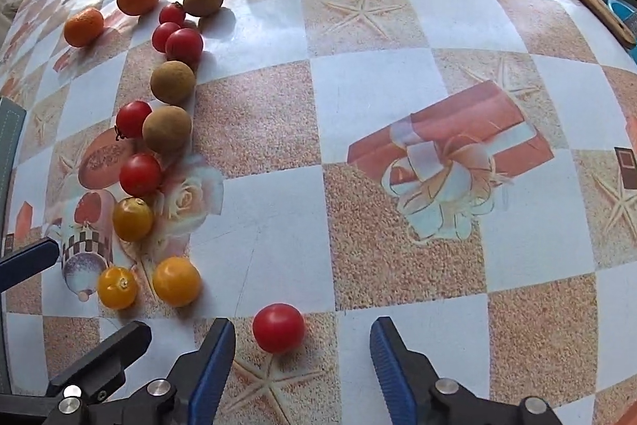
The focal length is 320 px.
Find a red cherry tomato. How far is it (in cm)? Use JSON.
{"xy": [278, 327], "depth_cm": 11.8}
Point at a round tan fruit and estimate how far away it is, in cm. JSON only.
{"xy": [172, 80], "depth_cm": 14.1}
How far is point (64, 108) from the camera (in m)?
0.186
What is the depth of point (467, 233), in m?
0.123
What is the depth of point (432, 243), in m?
0.125
